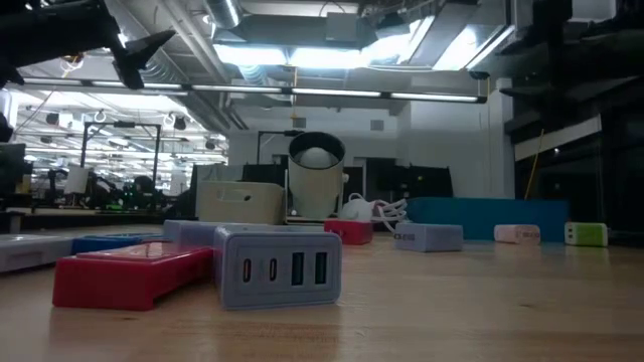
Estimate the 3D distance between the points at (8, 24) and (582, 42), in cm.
69.6
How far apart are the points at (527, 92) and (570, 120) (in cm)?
7.2
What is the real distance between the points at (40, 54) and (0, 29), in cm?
4.0
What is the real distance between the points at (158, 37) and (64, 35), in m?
0.118
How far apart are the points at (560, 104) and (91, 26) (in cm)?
64.9
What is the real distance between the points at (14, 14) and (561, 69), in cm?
68.5
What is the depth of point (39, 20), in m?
0.385
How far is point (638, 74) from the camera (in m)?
0.394
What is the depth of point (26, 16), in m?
0.380
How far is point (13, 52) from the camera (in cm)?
37.8
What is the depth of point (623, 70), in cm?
39.8
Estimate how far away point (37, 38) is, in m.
0.386
